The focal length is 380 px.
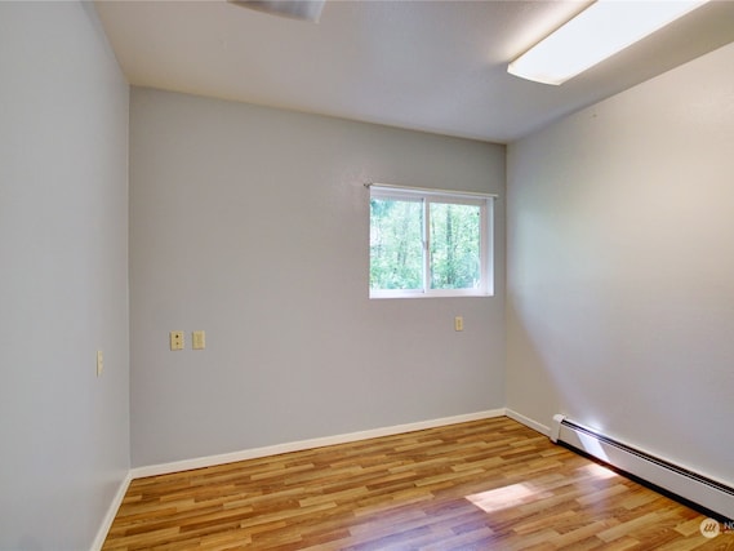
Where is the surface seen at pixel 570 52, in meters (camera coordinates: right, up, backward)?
(1.04, 1.13, -1.87)

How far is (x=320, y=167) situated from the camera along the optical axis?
9.30 feet

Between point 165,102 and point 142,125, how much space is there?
0.69ft

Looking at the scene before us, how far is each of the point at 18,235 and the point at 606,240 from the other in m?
2.98

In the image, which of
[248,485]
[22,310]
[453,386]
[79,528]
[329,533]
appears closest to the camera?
[22,310]

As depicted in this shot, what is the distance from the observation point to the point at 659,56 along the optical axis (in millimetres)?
1968

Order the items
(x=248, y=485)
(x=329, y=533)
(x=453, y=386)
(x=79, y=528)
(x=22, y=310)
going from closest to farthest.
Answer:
(x=22, y=310)
(x=79, y=528)
(x=329, y=533)
(x=248, y=485)
(x=453, y=386)

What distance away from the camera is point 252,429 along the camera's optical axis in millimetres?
2689

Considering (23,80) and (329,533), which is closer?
(23,80)

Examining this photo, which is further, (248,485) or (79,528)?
(248,485)

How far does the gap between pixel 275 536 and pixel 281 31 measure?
2.46m

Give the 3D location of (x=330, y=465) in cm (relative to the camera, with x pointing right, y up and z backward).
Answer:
(-24, -129, -257)

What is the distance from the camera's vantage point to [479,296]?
336 centimetres

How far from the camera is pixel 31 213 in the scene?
1.21 metres

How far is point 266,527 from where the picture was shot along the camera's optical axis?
1.94 m

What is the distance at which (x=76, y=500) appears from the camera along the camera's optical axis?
1539mm

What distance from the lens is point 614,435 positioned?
2466 mm

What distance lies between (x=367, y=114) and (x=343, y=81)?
492 mm

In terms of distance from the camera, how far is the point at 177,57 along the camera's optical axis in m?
2.10

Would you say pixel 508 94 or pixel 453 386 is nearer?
pixel 508 94

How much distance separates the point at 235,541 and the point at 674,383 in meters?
2.52

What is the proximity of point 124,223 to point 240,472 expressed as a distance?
5.67 ft

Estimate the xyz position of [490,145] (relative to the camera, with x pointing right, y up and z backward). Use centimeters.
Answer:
(113, 118, -338)
